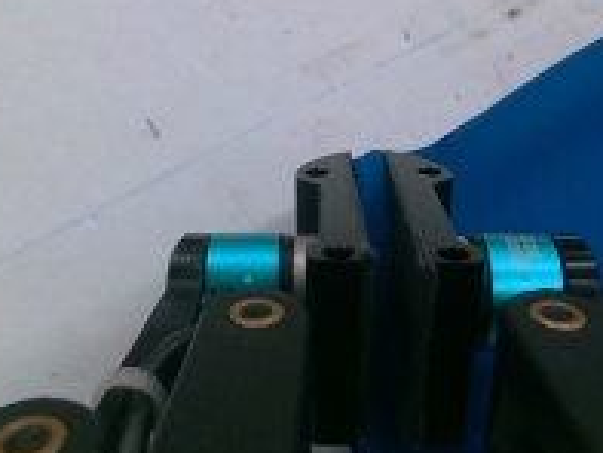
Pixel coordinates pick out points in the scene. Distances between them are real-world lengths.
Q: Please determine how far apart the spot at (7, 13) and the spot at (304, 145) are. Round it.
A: approximately 8 cm
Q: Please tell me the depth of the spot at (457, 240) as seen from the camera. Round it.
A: approximately 9 cm
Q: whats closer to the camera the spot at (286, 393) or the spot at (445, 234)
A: the spot at (286, 393)
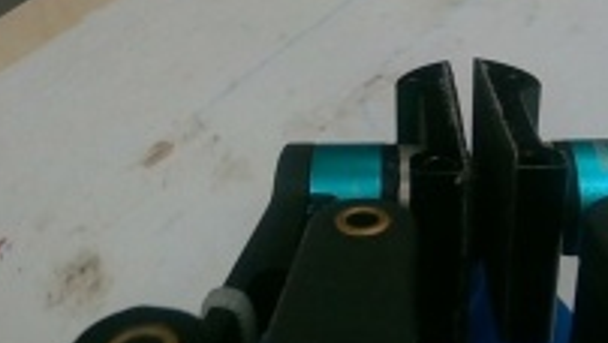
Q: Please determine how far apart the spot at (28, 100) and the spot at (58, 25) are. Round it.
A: approximately 7 cm
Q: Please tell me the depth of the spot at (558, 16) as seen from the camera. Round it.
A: approximately 29 cm
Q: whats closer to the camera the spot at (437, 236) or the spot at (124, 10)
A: the spot at (437, 236)
